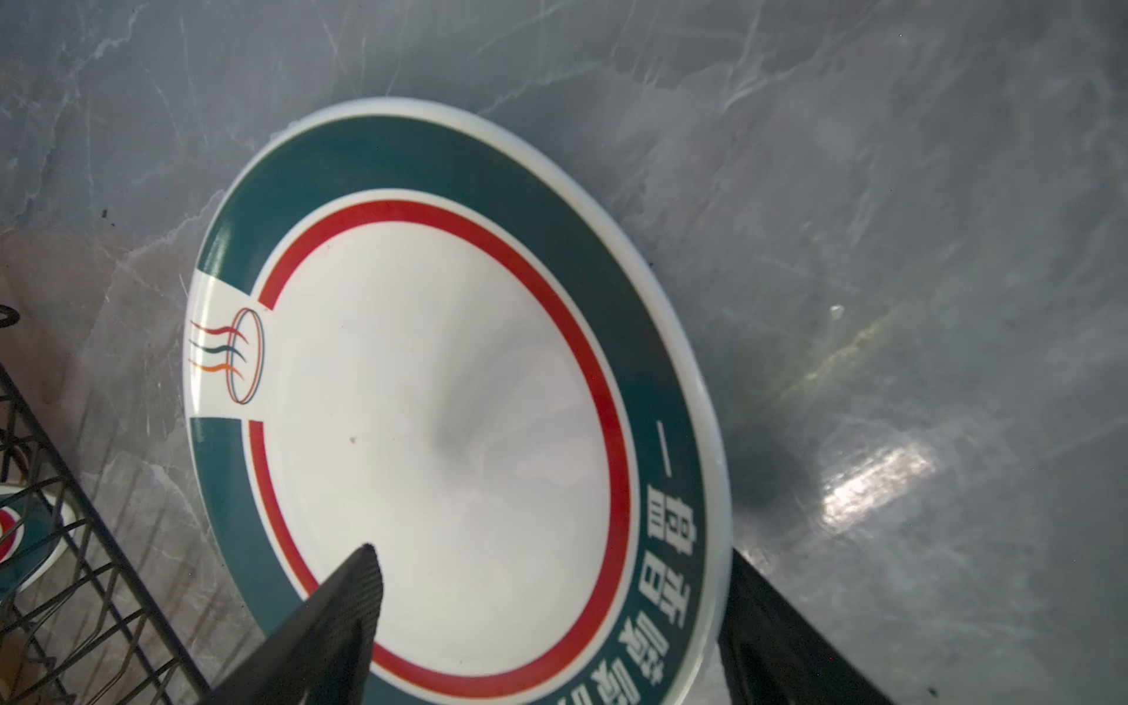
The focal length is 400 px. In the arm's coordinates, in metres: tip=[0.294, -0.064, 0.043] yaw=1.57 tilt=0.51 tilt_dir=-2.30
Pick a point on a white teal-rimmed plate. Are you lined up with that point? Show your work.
White teal-rimmed plate: at (448, 400)
Going straight down, the gripper lands at: (567, 530)
Offset right in the picture: about -0.040 m
Offset up in the picture: about 0.030 m
Picture right, in the arm's axes = (cos(yaw), sin(yaw)) = (cos(1.57), sin(1.57)) = (0.001, 1.000)
Picture up, in the arm's axes = (-sin(yaw), cos(yaw)) = (-1.000, 0.001)
Move = offset right * picture right + offset up * picture up = -0.040 * (0.001, 1.000) + 0.030 * (-1.000, 0.001) = (-0.030, -0.040) m
New position = tip + move = (0.294, -0.064) + (-0.030, -0.040) = (0.264, -0.104) m
Length of the move = sqrt((-0.030)^2 + (-0.040)^2) = 0.050 m
Lined up (within 0.02 m)? 0.050 >= 0.02, so no
